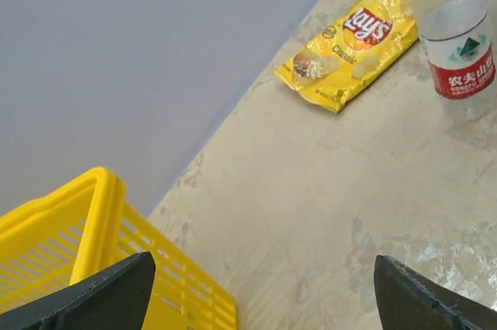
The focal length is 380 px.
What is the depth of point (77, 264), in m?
0.261
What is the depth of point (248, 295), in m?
0.480
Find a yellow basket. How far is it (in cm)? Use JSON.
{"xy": [65, 236], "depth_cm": 37.4}
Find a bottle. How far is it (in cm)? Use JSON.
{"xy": [449, 2], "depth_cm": 33.7}
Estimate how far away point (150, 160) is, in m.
0.665
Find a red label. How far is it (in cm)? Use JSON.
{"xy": [460, 83], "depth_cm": 40.1}
